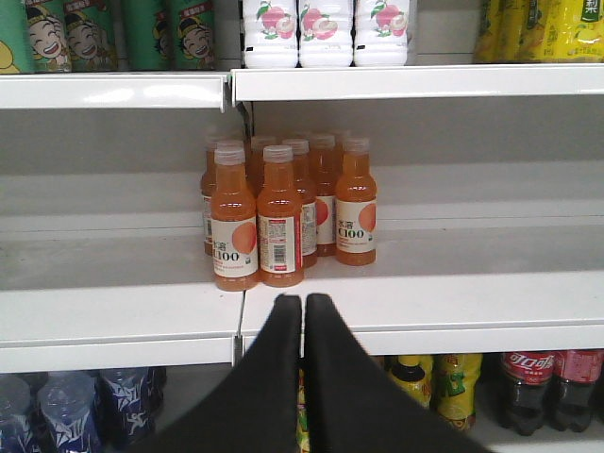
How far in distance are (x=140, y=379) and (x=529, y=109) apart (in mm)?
797

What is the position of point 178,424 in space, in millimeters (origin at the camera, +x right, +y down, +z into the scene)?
(-17, 29, 65)

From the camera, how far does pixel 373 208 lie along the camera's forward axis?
2.327 ft

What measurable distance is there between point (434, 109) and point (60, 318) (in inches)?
26.00

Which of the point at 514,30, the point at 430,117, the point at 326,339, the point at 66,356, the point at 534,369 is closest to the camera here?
the point at 326,339

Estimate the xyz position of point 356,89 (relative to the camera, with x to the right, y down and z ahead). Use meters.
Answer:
(0.055, -0.122, 0.462)

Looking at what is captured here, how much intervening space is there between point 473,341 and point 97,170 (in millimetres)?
662

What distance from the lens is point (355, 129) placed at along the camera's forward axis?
831 millimetres

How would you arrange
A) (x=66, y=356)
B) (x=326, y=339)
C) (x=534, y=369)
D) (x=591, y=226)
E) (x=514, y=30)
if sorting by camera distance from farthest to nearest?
(x=591, y=226)
(x=534, y=369)
(x=514, y=30)
(x=66, y=356)
(x=326, y=339)

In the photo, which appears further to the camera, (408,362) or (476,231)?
(476,231)

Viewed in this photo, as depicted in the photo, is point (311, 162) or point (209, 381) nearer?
point (311, 162)

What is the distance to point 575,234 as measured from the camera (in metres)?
0.848

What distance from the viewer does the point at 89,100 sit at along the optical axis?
17.78 inches

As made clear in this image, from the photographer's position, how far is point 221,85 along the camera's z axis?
1.493ft

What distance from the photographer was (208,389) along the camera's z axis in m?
0.900

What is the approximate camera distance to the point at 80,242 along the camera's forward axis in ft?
2.737

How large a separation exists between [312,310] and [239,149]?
533 millimetres

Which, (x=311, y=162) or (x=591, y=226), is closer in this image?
(x=311, y=162)

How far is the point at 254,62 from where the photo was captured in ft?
1.766

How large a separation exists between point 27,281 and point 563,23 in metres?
0.788

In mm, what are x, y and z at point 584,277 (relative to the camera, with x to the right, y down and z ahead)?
(411, 94, 680)

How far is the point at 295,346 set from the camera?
8.9cm

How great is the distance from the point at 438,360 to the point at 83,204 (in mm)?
664
